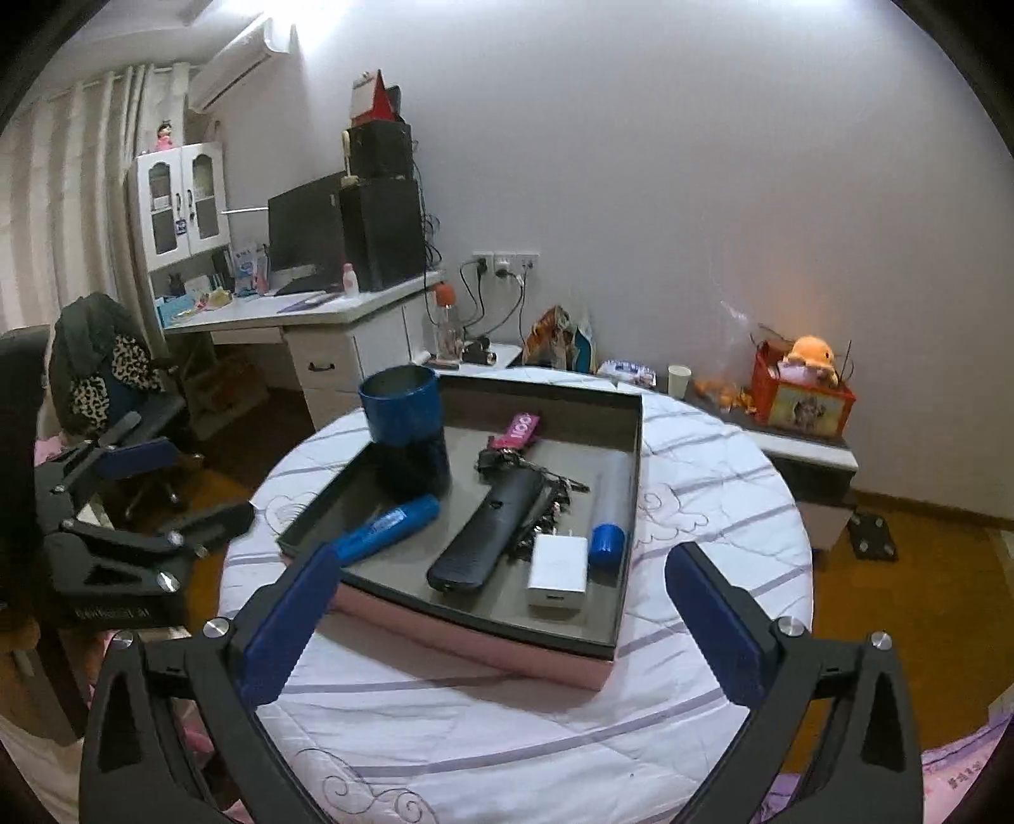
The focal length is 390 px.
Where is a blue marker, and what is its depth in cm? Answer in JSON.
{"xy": [387, 530], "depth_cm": 30.0}
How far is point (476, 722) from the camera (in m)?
0.175
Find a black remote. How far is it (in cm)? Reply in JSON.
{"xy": [485, 539], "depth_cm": 27.6}
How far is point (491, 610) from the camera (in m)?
0.250
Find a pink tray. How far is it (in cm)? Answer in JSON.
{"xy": [469, 647], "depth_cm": 20.2}
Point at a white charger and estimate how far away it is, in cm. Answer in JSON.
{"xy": [558, 571], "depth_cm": 24.9}
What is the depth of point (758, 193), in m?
0.778
